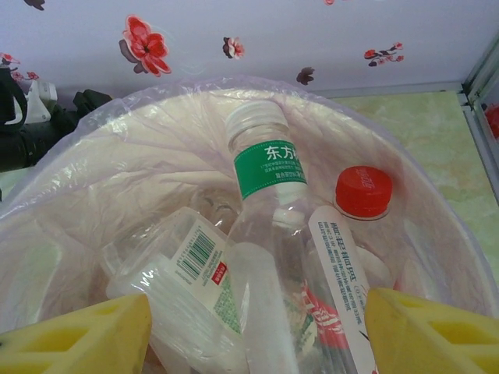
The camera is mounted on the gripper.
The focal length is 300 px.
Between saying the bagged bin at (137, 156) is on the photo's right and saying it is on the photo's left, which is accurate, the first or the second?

the second

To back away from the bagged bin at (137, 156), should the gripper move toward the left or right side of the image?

right

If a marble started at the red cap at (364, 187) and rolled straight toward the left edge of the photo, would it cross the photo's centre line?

yes

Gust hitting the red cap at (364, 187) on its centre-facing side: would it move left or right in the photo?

right

